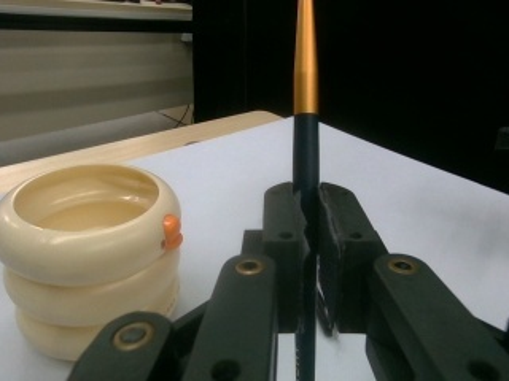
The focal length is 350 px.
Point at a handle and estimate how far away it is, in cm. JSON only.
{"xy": [306, 157], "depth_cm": 9.0}
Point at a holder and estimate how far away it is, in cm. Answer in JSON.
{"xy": [88, 254], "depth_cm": 17.5}
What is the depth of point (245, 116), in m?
0.72
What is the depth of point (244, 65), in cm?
152.9
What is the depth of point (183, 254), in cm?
31.3
